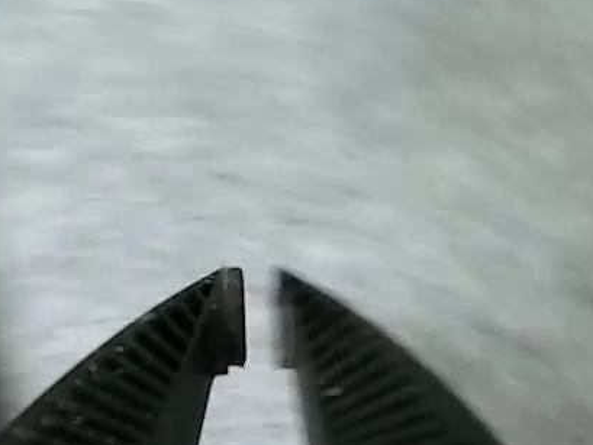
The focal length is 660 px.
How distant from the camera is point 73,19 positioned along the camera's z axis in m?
0.190

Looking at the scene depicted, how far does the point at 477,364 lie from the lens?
0.214 metres

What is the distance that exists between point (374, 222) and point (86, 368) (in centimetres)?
12.1

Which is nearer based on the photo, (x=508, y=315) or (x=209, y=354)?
(x=209, y=354)

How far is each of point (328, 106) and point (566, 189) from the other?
0.076 metres

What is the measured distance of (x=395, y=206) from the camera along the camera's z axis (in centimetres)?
20.4

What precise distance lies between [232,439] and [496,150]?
0.408 feet

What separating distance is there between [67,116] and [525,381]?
0.538ft

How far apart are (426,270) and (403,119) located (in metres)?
0.048

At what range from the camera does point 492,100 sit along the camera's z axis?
19.7cm

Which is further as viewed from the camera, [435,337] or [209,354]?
[435,337]

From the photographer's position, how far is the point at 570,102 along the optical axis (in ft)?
0.645

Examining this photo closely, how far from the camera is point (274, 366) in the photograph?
0.213 metres

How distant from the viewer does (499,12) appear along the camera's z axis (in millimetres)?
191

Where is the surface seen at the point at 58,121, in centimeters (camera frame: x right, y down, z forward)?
(-7.2, -3.1, 19.6)

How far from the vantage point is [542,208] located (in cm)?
20.4

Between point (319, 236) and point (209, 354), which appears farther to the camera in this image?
point (319, 236)

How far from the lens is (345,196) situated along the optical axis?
204 millimetres

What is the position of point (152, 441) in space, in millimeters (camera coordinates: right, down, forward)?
(-19, 29, 88)

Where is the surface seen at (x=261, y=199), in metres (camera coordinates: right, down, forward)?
(-0.011, -0.007, 0.203)

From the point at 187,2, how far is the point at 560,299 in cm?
14.5
